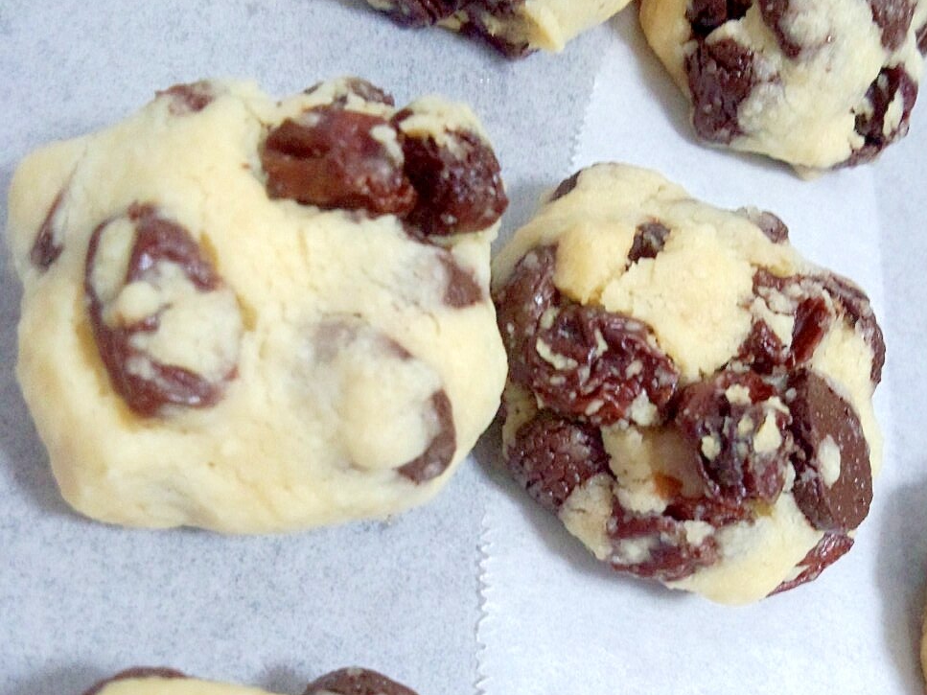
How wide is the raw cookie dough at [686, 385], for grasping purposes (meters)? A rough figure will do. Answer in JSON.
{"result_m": 0.04}

